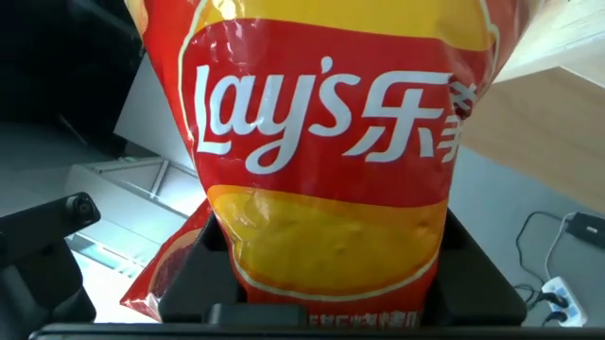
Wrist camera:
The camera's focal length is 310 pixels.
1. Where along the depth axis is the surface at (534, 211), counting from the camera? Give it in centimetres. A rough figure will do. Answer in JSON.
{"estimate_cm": 137}
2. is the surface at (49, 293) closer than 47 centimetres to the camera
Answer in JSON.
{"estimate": true}
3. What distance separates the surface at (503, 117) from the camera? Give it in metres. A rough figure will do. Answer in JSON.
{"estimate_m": 1.01}
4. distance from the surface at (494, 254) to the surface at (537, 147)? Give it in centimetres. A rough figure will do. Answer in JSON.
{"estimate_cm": 65}
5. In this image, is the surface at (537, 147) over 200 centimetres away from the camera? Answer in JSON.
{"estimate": false}
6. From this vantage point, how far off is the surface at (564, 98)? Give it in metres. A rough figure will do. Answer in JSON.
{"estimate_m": 0.98}
